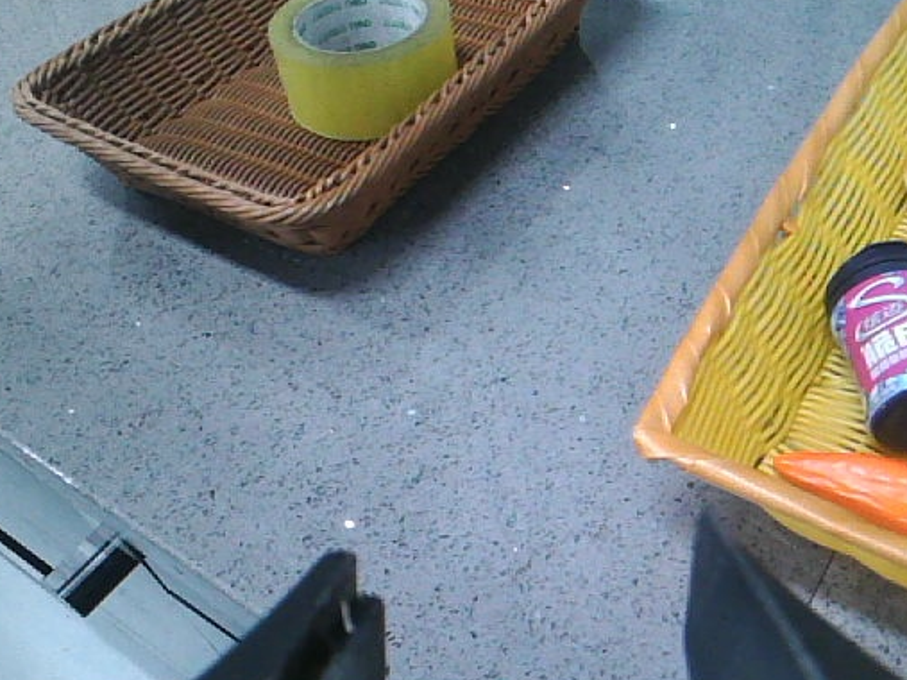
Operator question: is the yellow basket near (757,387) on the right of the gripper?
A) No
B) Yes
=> B
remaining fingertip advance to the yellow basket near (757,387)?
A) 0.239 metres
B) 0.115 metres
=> A
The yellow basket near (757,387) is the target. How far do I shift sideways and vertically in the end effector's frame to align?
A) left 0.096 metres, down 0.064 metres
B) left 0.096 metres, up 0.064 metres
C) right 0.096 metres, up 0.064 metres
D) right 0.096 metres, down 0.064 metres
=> D
